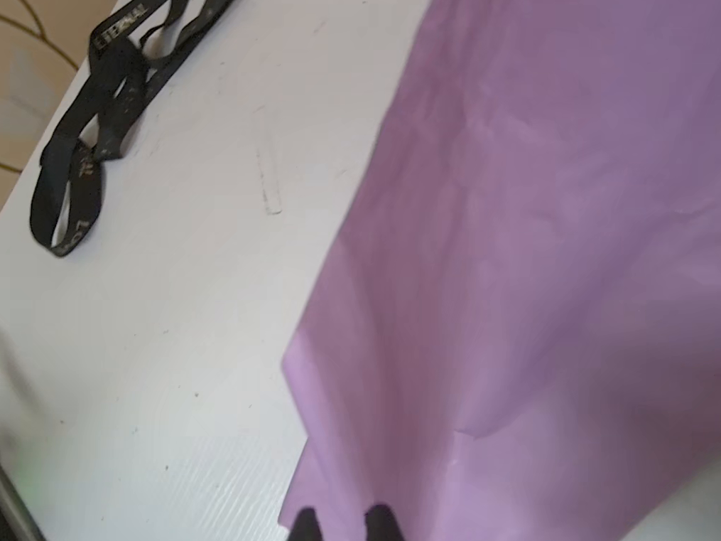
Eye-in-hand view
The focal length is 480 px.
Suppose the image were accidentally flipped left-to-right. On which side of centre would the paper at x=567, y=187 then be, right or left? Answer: Left.
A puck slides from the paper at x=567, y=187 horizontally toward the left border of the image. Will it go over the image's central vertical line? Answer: Yes.
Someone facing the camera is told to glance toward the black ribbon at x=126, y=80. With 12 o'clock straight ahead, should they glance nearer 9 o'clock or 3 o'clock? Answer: 3 o'clock.
